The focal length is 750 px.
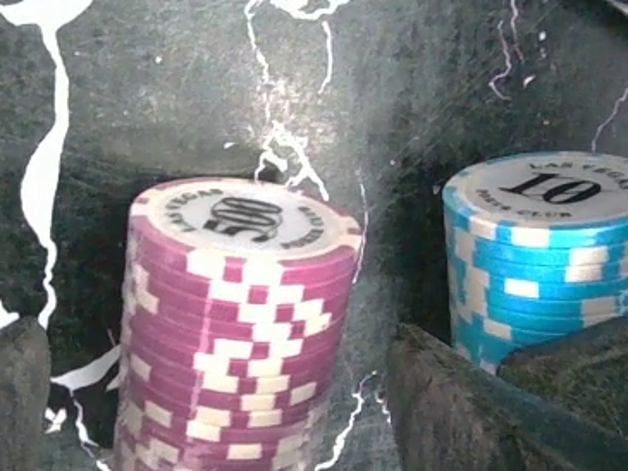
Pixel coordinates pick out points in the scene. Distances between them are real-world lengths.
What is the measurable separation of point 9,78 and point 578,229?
0.099 m

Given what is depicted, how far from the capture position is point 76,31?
0.125 metres

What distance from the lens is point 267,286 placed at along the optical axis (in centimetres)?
11.4

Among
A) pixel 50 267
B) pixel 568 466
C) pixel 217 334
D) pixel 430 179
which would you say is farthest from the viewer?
pixel 430 179

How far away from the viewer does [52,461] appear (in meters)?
0.158

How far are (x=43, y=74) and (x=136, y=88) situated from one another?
0.054 ft

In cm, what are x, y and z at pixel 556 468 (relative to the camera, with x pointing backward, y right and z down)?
(-7.8, 2.4, 2.4)

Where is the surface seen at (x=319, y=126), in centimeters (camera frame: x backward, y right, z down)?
(-14.9, 0.0, -2.2)

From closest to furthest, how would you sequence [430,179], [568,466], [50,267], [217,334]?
[568,466]
[217,334]
[50,267]
[430,179]

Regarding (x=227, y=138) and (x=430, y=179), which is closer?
(x=227, y=138)

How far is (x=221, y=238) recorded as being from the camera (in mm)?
117

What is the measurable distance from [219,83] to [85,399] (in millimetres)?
73

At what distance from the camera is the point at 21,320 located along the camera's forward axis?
0.445ft

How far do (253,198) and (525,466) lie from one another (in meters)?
0.070

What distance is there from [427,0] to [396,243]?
51mm

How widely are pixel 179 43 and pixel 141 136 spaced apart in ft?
0.060

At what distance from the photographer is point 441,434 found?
0.112 m

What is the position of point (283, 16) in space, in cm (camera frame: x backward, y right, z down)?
(-13.8, -0.6, -4.0)

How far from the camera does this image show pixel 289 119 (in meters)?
0.146

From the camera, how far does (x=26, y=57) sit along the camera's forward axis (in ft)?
0.407

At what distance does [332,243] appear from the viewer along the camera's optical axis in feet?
0.403

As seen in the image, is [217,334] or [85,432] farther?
[85,432]

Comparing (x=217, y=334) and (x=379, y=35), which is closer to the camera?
(x=217, y=334)
